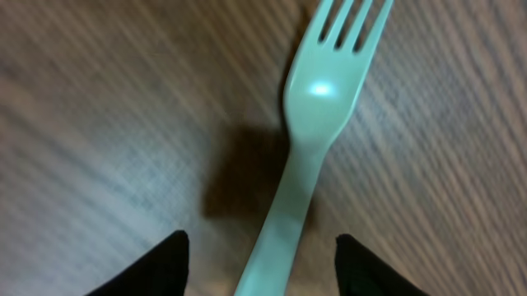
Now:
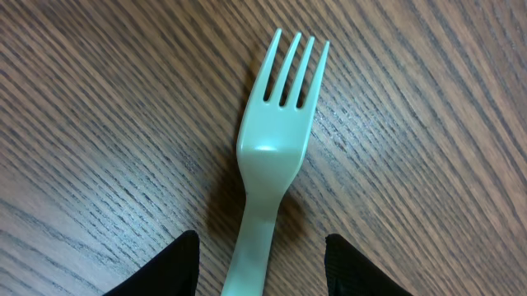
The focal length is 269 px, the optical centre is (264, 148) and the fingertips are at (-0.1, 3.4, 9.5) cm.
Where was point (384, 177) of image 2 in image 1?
[435, 138]
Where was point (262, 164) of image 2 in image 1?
[310, 108]
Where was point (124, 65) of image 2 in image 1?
out of view
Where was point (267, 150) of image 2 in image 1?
[316, 95]
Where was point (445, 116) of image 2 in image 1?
[513, 75]
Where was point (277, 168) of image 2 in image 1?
[325, 115]
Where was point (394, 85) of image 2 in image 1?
[461, 35]
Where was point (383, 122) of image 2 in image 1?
[442, 78]
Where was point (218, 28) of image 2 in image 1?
out of view
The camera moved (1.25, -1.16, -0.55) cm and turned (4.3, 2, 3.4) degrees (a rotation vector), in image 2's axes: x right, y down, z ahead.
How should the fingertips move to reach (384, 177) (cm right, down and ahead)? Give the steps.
In image 1: (435, 138)
Lens distortion: small
Corrected for the turn = (435, 138) rotated by (-4.3, -2, -3.4) degrees = (422, 149)
Parallax in x = 422 - 384 = 38 px
Pixels from centre = 422 - 264 = 158 px
Depth = (focal length × move right - pixels from centre × move ahead) / parallax = (269 × 1.25 - 158 × (-0.55)) / 38 = (336.25 - (-86.9)) / 38 = 423.15 / 38 = 11.1 cm
Right of the camera = (x - centre x) × depth / focal length = (384 - 264) × 11.1 / 269 = 5.0 cm
Down from the camera = (y - centre y) × depth / focal length = (177 - 148) × 11.1 / 269 = 1.2 cm
From the fingertips = (right, down, depth) - fingertips = (5.0, 1.2, 11.1) - (-0.1, 3.4, 9.5) = (5.1, -2.2, 1.6) cm
Is that point where the fingertips would close? no
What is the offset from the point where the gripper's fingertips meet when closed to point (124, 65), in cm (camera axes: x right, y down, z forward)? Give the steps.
In image 1: out of view, so can't triangulate
Depth ≈ 9.2 cm
Right of the camera = (x - centre x) × depth / focal length = (124 - 264) × 9.2 / 269 = -4.8 cm
Down from the camera = (y - centre y) × depth / focal length = (65 - 148) × 9.2 / 269 = -2.8 cm
From the fingertips = (right, down, depth) - fingertips = (-4.8, -2.8, 9.2) - (-0.1, 3.4, 9.5) = (-4.7, -6.2, -0.3) cm
Is that point where the fingertips would close? no
